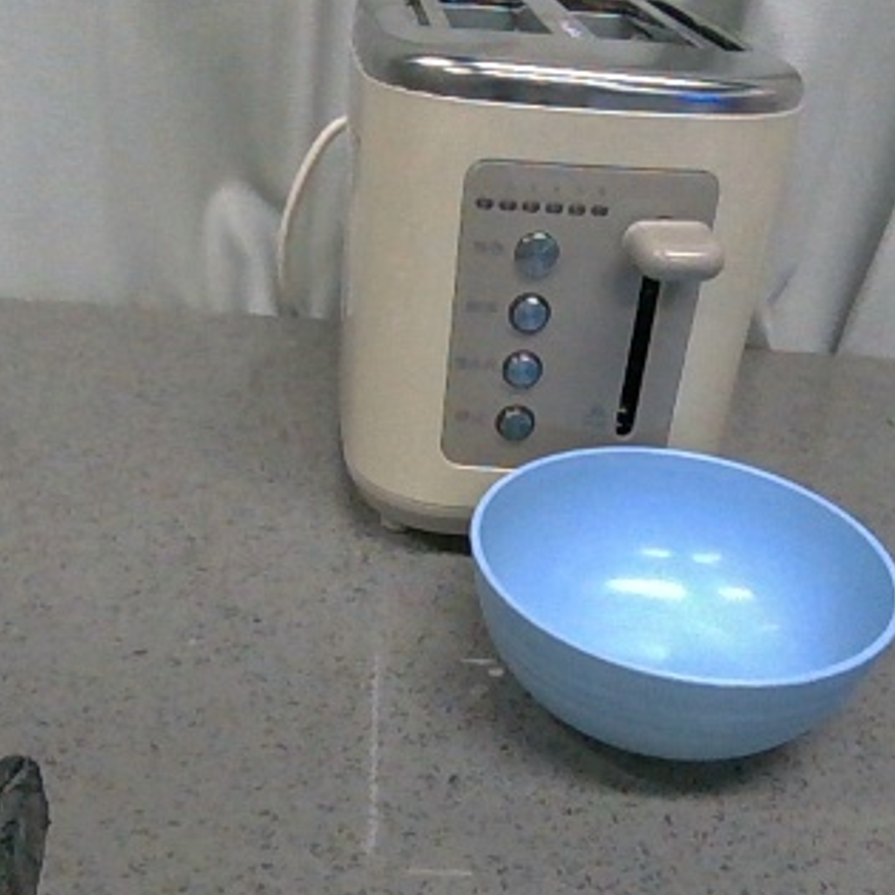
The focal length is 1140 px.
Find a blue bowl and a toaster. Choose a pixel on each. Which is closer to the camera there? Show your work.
Blue bowl: pixel (680, 600), depth ≈ 42.1 cm
Toaster: pixel (566, 149), depth ≈ 36.9 cm
Compare the depths: 36.9 < 42.1
Answer: toaster
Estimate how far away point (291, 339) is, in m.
0.656
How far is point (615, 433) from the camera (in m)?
0.423
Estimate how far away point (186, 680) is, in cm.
38.5
